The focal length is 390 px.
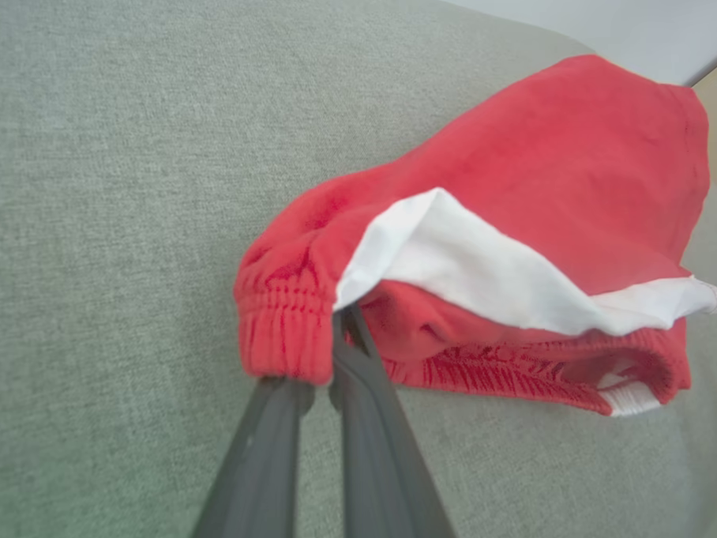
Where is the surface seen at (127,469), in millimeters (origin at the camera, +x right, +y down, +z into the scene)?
(-63, 55, 96)

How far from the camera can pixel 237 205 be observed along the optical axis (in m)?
0.150

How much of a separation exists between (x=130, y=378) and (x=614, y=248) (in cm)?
20.7

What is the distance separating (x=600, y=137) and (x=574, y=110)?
2.1 cm

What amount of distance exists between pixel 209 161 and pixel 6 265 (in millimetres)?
81

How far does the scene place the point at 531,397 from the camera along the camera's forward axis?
16.8 cm

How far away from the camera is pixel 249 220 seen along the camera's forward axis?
14.9 centimetres

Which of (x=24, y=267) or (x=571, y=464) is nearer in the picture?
(x=24, y=267)

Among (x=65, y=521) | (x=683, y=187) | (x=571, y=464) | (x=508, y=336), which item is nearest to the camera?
(x=65, y=521)

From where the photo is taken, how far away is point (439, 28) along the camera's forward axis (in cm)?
34.4

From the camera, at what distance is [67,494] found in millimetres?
87

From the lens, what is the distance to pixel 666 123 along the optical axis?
0.809 feet

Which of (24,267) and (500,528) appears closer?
(24,267)

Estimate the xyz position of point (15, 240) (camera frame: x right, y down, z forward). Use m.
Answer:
(-0.106, -0.009, 0.106)

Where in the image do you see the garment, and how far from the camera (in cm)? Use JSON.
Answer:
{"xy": [522, 192], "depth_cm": 18.1}

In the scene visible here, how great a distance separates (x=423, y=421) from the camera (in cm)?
14.9

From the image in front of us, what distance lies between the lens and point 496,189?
17.5 centimetres

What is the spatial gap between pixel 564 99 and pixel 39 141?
0.245m
